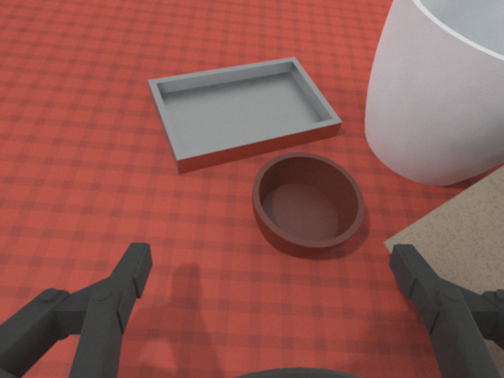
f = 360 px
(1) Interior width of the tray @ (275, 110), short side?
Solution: 5cm
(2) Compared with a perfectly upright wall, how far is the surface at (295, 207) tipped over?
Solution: 90 degrees
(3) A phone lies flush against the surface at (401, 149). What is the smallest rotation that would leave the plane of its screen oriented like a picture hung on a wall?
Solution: 15 degrees
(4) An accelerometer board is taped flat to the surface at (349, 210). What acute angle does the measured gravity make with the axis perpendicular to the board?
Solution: 79 degrees
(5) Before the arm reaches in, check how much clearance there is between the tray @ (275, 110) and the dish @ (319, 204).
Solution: 2cm
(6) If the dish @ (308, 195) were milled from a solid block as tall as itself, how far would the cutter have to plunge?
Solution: 2cm
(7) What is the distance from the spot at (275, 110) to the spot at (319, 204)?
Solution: 7cm
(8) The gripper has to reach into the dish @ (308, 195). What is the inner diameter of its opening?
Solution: 5cm
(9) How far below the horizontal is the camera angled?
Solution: 55 degrees
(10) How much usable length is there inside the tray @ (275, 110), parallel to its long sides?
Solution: 9cm
